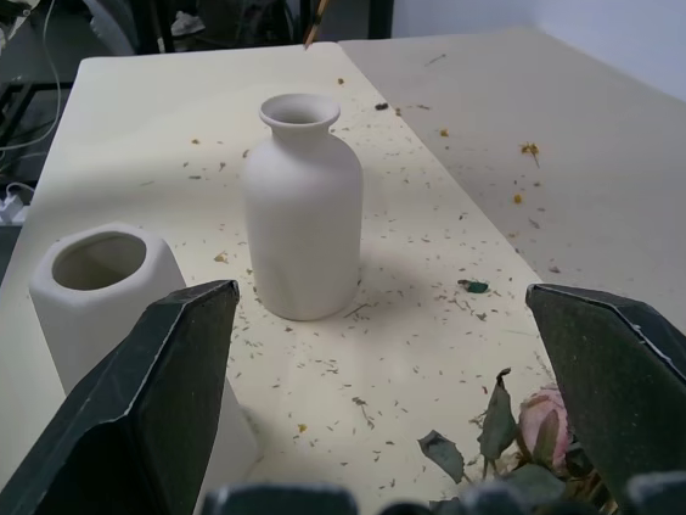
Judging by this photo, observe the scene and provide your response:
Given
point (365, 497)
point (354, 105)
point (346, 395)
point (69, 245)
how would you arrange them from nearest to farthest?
point (69, 245) → point (365, 497) → point (346, 395) → point (354, 105)

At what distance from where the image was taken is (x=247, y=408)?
276 mm

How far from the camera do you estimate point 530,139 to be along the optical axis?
54.3cm

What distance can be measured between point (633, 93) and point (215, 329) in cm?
76.4

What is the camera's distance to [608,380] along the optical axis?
7.7 centimetres

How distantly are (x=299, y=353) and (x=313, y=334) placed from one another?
0.02 metres

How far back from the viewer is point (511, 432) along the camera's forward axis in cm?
21.6

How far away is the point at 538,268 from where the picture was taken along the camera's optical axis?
37.7 cm

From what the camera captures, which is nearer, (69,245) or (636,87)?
(69,245)

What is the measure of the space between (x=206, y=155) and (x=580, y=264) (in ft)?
1.20

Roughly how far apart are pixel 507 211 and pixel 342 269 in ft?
0.66

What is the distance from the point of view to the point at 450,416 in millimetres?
278

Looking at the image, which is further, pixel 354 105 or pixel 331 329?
pixel 354 105

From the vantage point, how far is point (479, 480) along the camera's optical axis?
0.25 metres

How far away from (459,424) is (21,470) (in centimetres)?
25.2

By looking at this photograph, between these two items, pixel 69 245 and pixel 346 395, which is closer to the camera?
pixel 69 245

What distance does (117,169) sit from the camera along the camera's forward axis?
1.531ft

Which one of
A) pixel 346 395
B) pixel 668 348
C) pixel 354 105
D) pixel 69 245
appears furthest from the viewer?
pixel 354 105

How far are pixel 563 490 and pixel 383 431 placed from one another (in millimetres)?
96

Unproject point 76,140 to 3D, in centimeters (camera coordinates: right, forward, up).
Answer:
(-28.5, 51.0, 12.5)

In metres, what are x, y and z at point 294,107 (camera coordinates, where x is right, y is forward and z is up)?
(-0.028, 0.283, 0.089)

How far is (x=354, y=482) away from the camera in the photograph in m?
0.25

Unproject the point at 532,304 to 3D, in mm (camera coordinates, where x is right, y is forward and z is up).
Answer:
(41, 105, -10)
